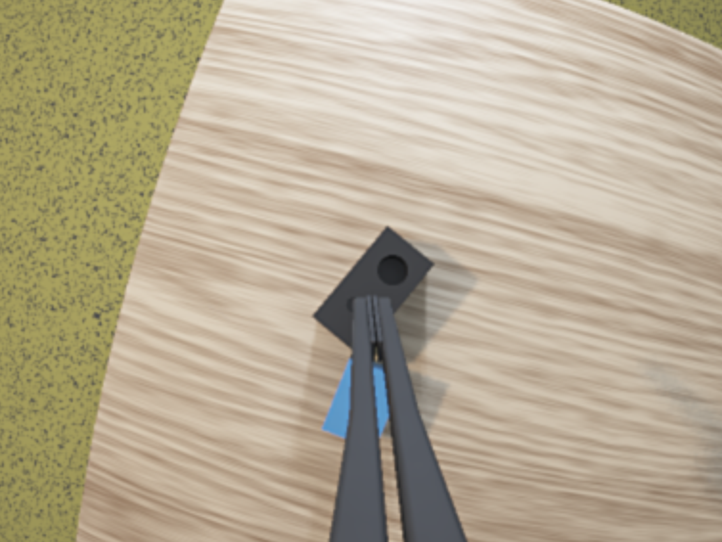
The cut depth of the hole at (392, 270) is 1 inch.
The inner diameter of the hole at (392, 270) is 1 inch.
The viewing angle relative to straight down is 4 deg.
